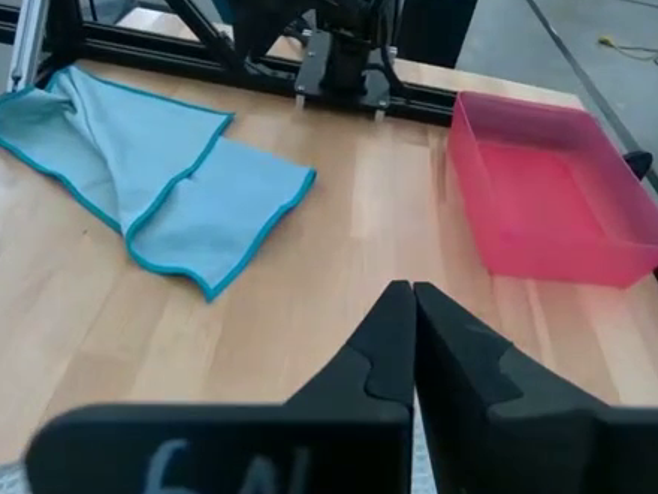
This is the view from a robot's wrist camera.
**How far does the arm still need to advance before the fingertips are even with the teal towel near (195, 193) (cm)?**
35.0 cm

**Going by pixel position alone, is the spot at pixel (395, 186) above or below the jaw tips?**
above

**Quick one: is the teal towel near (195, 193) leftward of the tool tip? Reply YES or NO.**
YES

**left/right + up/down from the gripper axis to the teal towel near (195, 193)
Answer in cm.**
left by 16.4 cm; down by 7.3 cm

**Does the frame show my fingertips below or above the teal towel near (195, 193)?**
below

